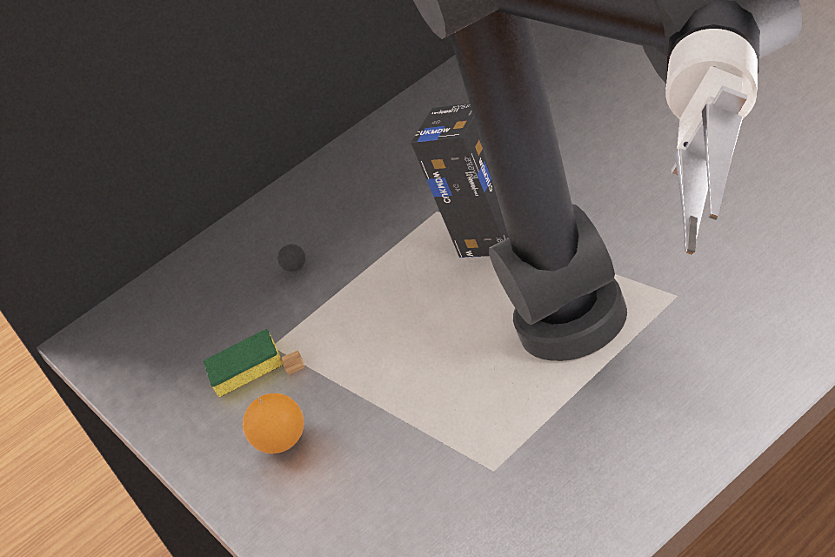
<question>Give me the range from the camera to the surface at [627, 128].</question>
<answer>1.77 m</answer>
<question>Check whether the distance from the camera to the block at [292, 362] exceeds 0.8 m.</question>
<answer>Yes</answer>
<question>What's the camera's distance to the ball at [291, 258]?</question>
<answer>1.75 m</answer>
